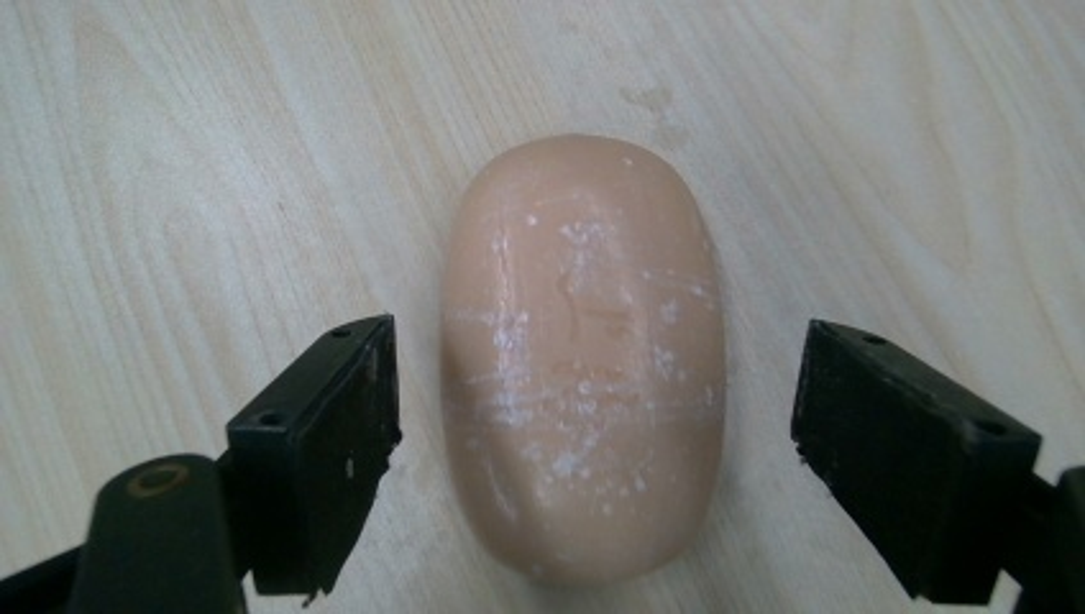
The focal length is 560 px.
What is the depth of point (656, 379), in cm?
10.5
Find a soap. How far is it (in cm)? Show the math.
Pixel: (582, 300)
Edge pixels: (441, 360), (722, 360)
Apparent span = 722 - 441 = 281 px
True span ≈ 5.6 cm
Depth = focal length * true span / apparent span = 560 * 5.6 / 281 = 11.2 cm
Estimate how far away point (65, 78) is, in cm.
13.3
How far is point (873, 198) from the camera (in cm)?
13.7
